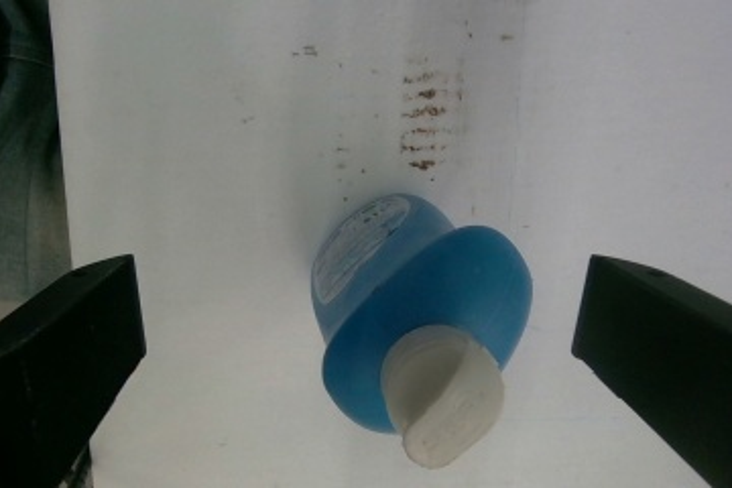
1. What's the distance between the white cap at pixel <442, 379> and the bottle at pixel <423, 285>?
The distance is about 3.4 cm.
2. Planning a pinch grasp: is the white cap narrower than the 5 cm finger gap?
Yes
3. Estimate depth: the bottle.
I'd say 14.0 cm.
